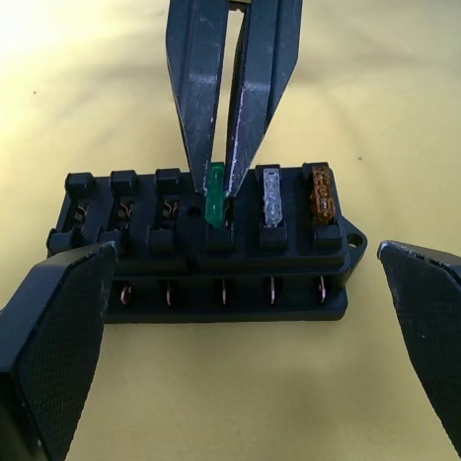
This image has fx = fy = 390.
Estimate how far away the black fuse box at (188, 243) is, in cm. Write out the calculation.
Physical size ≈ 9.9 cm
Endpoints: (47, 246), (365, 240)
Size in pixels = √((365 - 47)² + (246 - 240)²) = 318 px
Depth = focal length · physical size / size in pixels = 390 · 9.9 / 318 = 12.1 cm
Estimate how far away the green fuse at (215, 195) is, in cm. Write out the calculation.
Physical size ≈ 1.8 cm
Endpoints: (215, 163), (215, 228)
Size in pixels = 228 - 163 = 65 px
Depth = focal length · physical size / size in pixels = 390 · 1.8 / 65 = 10.8 cm
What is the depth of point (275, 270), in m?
0.109
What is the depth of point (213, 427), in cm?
10.9
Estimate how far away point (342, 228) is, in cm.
10.9
